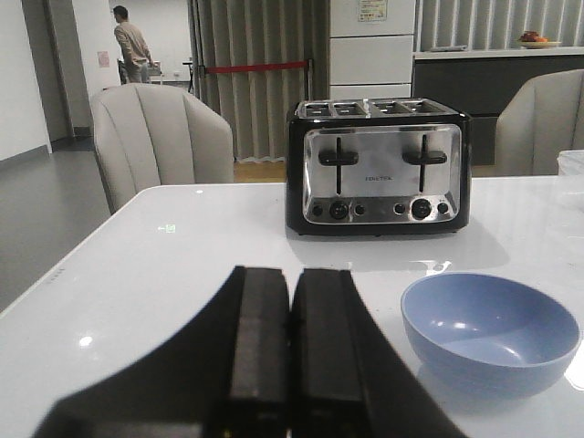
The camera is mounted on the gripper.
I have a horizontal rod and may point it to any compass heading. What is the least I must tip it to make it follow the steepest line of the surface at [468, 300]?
64°

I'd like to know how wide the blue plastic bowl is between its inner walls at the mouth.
128mm

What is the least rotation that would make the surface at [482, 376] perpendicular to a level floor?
12°

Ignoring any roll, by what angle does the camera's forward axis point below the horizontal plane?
21°

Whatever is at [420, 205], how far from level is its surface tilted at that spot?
69°

